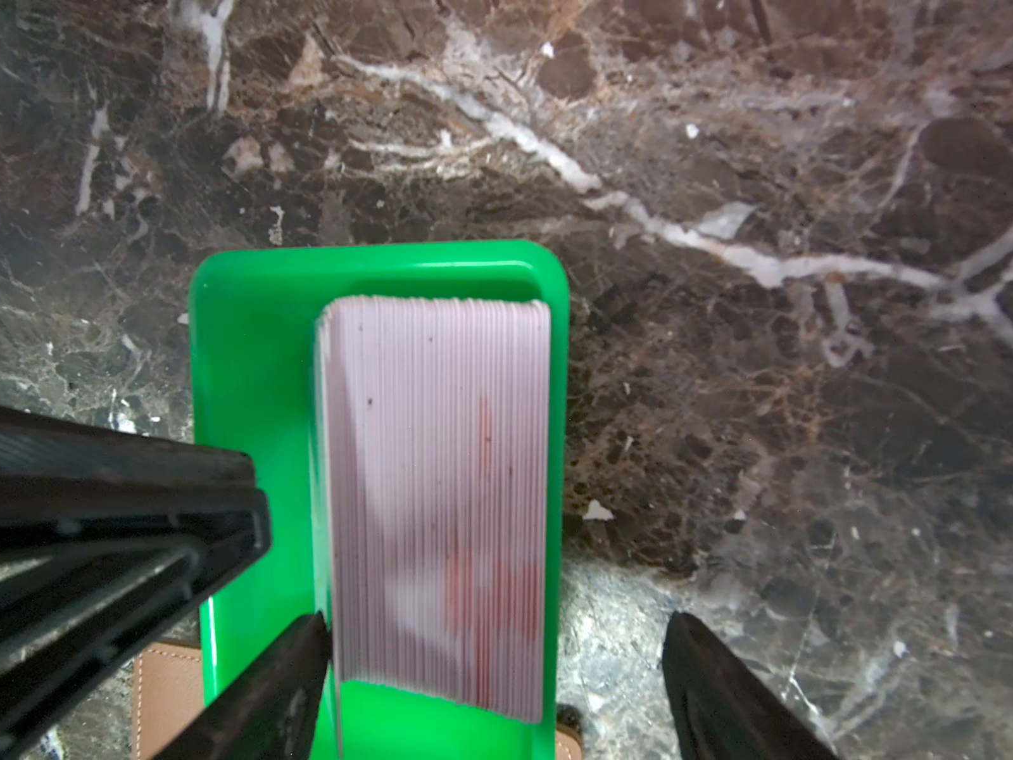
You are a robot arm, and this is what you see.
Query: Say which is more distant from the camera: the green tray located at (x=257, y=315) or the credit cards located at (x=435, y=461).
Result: the green tray
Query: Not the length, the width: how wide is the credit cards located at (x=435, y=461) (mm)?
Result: 51 millimetres
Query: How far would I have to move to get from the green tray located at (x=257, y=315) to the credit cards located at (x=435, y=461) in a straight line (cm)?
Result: 6.6 centimetres
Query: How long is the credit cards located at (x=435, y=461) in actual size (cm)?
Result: 8.2 centimetres
